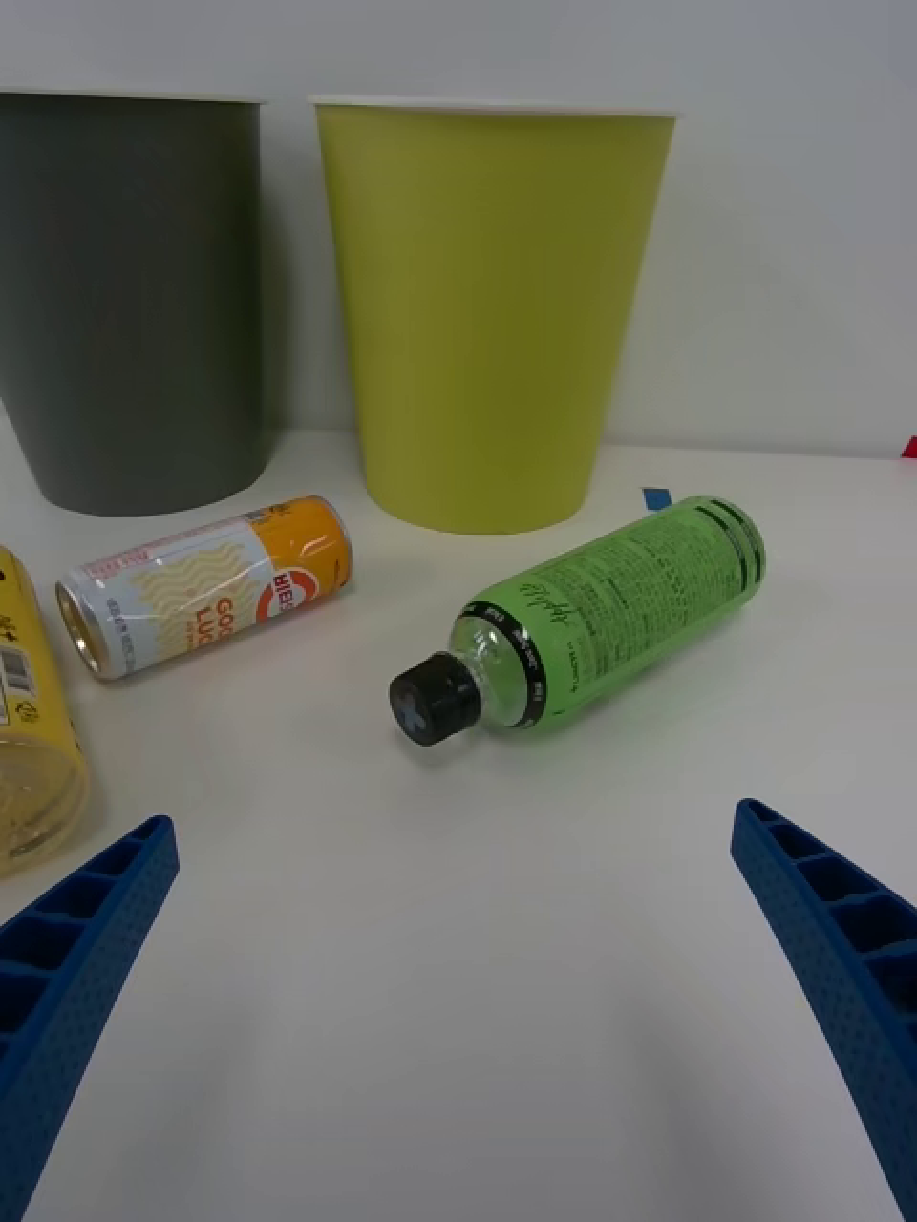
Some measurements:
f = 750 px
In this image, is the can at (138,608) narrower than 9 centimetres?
yes

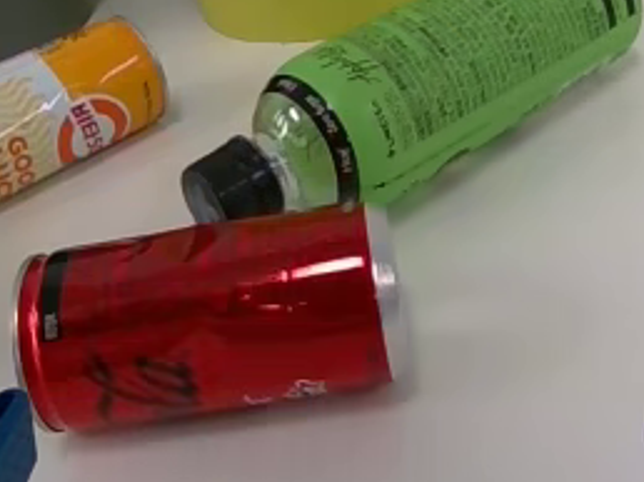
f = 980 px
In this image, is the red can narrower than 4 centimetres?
no

